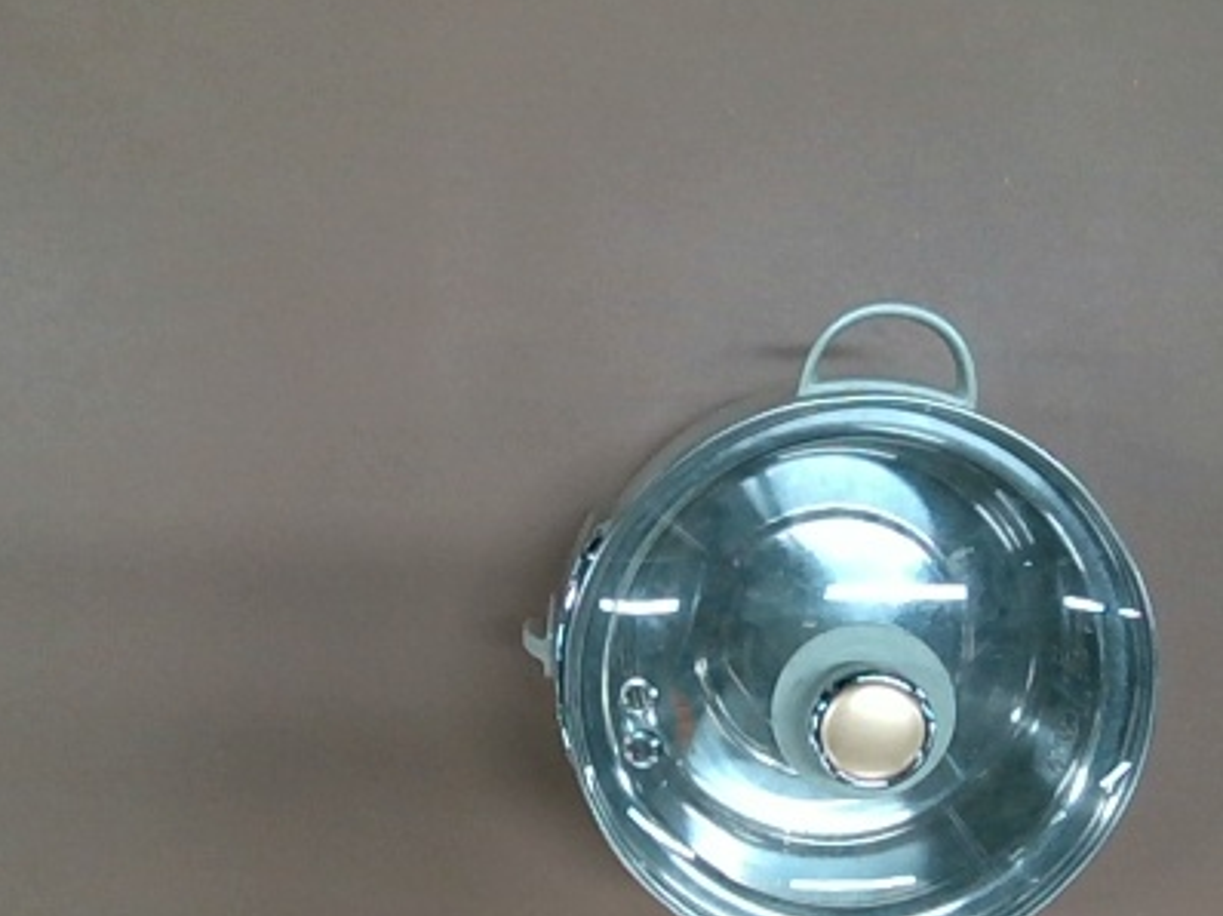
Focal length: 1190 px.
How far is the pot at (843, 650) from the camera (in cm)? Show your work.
Actual span ≈ 23.9 cm
Edges: (624, 864), (1083, 492)
Span in the image = √((1083 − 624)² + (864 − 492)²) = 591 px
Depth = focal length × actual span ÷ span in the image = 1190 × 23.9 ÷ 591 = 48.1 cm
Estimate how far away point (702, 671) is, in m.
0.58
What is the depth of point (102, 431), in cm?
60.8
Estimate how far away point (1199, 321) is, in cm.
58.3
